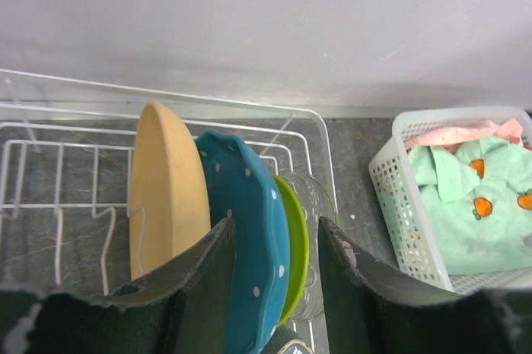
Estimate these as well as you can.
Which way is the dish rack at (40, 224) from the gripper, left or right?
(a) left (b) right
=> a
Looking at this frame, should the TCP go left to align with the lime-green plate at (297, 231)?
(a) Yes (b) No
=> b
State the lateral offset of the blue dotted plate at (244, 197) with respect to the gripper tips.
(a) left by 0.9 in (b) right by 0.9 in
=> a
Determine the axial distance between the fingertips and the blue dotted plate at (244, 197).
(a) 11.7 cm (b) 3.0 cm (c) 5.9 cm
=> c
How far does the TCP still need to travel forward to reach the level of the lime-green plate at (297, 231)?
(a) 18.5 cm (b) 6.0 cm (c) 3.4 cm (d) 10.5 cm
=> b
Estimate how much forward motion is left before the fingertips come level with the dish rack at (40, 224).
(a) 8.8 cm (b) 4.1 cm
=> a
